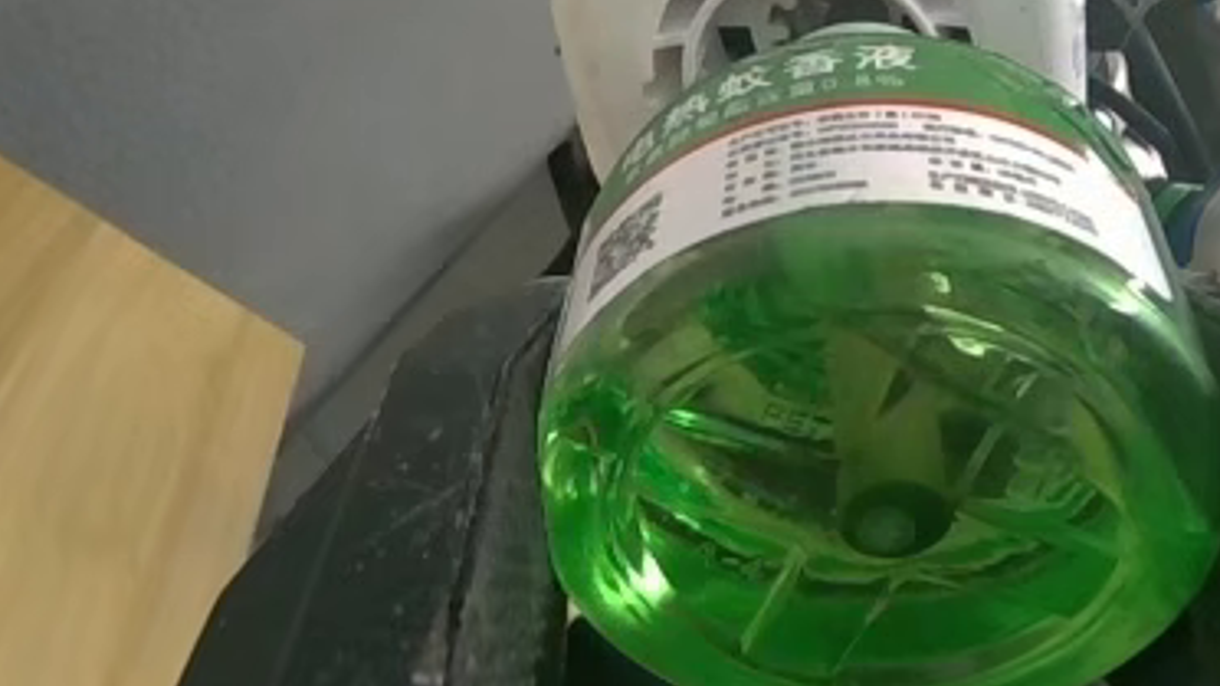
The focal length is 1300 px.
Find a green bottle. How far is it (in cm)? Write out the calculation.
Location: (883, 444)
Opposite edges: (549, 379), (1208, 379)
Span in the image = 1208 - 549 = 659 px
True span ≈ 4.0 cm
Distance = focal length * true span / span in the image = 1300 * 4.0 / 659 = 7.9 cm
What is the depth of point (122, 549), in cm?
42.3
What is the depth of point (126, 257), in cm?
55.2
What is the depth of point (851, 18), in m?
0.124
